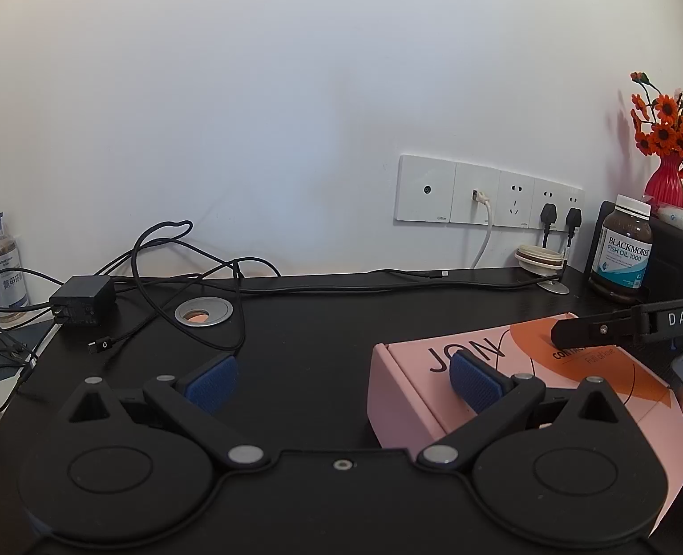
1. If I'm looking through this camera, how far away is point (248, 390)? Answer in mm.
Estimated at 221 mm.
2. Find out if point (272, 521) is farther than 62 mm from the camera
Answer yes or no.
no
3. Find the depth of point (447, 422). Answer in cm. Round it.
The camera is 13 cm from point (447, 422).
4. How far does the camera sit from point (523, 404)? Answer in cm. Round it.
I'd say 7 cm.
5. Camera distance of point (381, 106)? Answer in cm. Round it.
It's about 38 cm away.
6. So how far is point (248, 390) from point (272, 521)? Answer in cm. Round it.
19 cm
